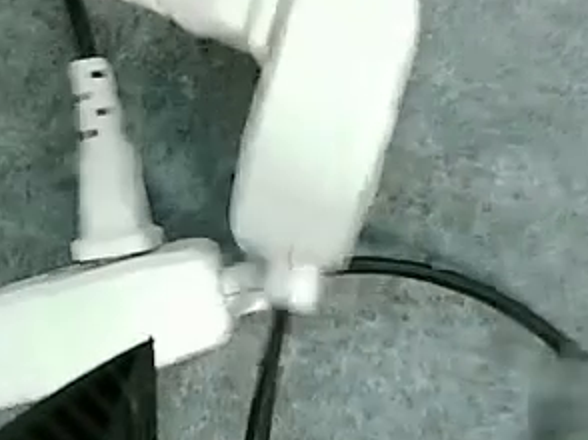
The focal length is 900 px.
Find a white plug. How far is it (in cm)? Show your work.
Location: (117, 229)
Opposite edges: (113, 74), (117, 256)
Apparent size = sqrt((117 - 113)^2 + (256 - 74)^2) = 182 px
Physical size: about 3.6 cm
Depth = focal length * physical size / apparent size = 900 * 3.6 / 182 = 17.8 cm
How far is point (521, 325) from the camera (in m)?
0.167
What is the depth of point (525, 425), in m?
0.175
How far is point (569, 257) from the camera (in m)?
0.169
